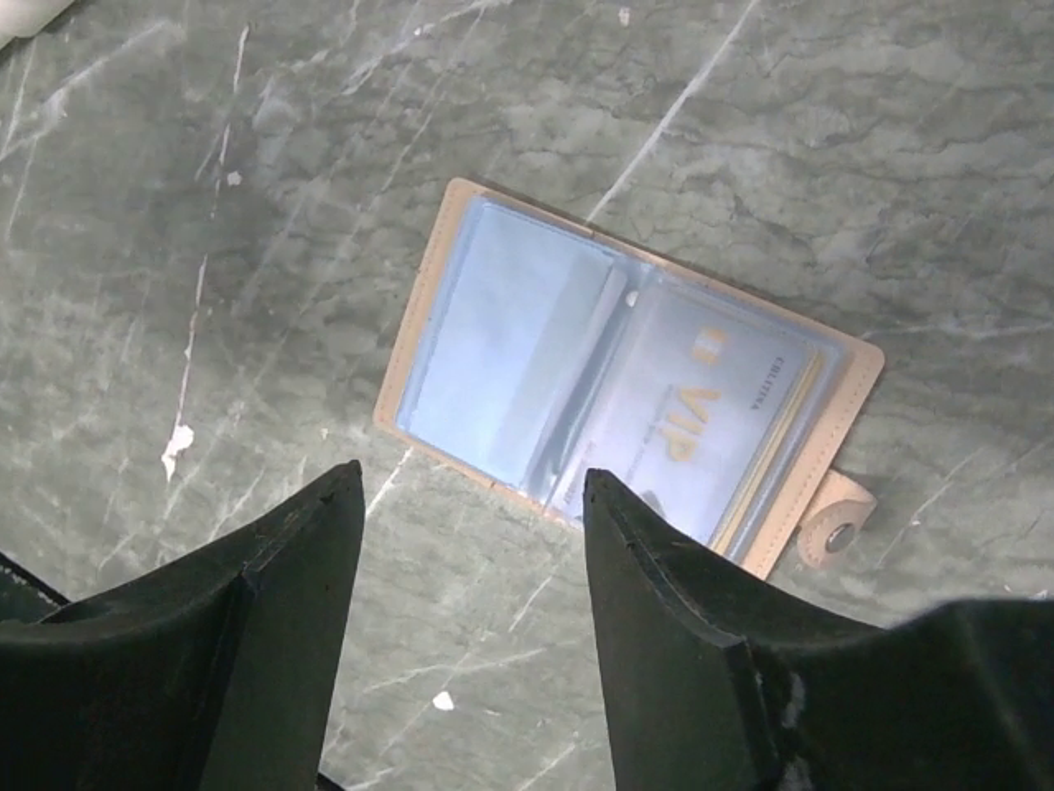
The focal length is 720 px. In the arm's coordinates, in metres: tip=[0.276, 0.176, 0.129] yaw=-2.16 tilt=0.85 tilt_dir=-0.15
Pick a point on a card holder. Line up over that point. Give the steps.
Card holder: at (583, 358)
Where the gripper would land: (618, 413)
Gap right in the image: about -0.012 m
Gap up in the image: about 0.018 m
Image right, in the arm's axes = (cos(yaw), sin(yaw)) = (cos(-2.16), sin(-2.16)) = (-0.556, -0.831)
Image up, in the arm's axes = (-sin(yaw), cos(yaw)) = (0.831, -0.556)
Move = gap right * image right + gap up * image up = -0.012 * (-0.556, -0.831) + 0.018 * (0.831, -0.556) = (0.022, 0.000) m
New position = tip + move = (0.276, 0.176) + (0.022, 0.000) = (0.298, 0.176) m
Length of the move = sqrt(0.022^2 + 0.000^2) = 0.022 m
Lined up before moving (within 0.02 m)? 0.022 >= 0.02, so no
